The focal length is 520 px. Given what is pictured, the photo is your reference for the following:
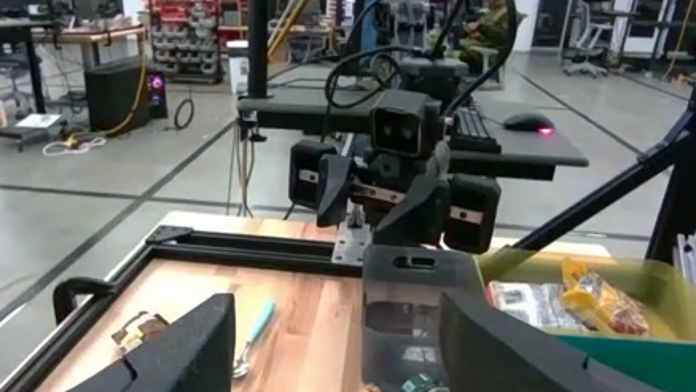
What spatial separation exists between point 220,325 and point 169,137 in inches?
177.88

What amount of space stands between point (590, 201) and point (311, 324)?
1.304 ft

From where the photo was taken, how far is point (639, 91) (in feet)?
19.74

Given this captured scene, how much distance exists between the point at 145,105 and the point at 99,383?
15.764 feet

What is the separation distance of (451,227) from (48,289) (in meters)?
2.25

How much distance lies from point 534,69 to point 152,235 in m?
5.93

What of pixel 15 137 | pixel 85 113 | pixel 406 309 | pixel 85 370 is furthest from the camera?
pixel 85 113

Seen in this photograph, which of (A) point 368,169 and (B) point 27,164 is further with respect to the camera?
(B) point 27,164

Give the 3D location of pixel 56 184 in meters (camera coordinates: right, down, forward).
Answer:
(-1.948, -0.084, 3.261)

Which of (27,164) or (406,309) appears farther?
(27,164)

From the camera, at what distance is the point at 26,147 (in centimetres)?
389.6

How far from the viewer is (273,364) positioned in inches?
22.28

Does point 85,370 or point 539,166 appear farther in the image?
point 539,166

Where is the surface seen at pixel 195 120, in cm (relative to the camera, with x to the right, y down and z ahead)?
(-145.0, -71.5, 479.4)

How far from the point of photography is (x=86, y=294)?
25.22 inches

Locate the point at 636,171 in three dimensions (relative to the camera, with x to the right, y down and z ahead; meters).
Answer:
(0.360, -0.030, 0.690)

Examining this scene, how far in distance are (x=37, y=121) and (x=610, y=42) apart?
5939mm

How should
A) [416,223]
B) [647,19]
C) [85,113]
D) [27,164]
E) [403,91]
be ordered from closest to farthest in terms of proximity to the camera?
[416,223] → [403,91] → [27,164] → [85,113] → [647,19]

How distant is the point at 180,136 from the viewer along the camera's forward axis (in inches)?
170.38

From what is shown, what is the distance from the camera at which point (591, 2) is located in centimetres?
601.5

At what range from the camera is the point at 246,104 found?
121.1 cm

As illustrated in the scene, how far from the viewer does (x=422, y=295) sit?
701 mm

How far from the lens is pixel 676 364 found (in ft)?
1.79
